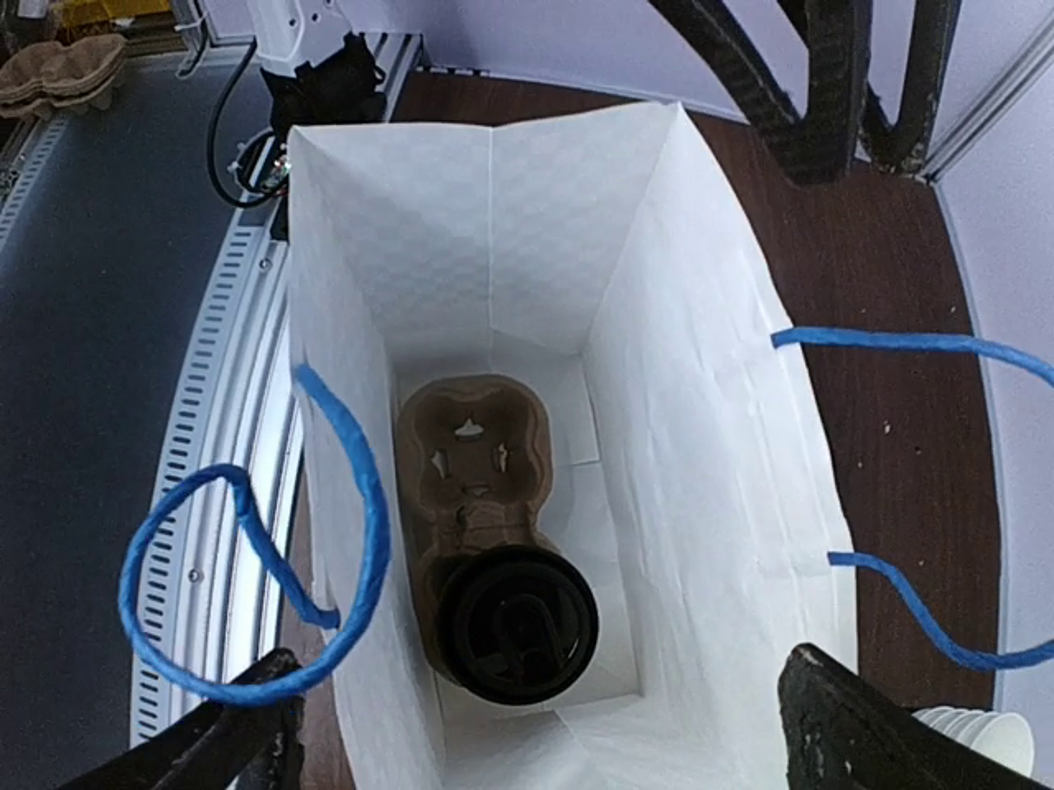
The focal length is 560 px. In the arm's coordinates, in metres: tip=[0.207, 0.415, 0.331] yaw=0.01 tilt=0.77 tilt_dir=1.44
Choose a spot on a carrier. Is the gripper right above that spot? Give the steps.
Carrier: at (470, 453)
Going straight down, the gripper lands at: (496, 623)
Error right in the image ~ -0.014 m
Error up in the image ~ 0.119 m
Image right, in the arm's axes = (cos(yaw), sin(yaw)) = (cos(0.01), sin(0.01)) = (1.000, 0.010)
Image up, in the arm's axes = (-sin(yaw), cos(yaw)) = (-0.010, 1.000)
Move = error right * image right + error up * image up = -0.014 * (1.000, 0.010) + 0.119 * (-0.010, 1.000) = (-0.015, 0.119) m
New position = tip + move = (0.207, 0.415) + (-0.015, 0.119) = (0.192, 0.534) m
Length of the move = sqrt((-0.015)**2 + 0.119**2) = 0.120 m
Lined up (within 0.02 m)? 0.120 >= 0.02, so no
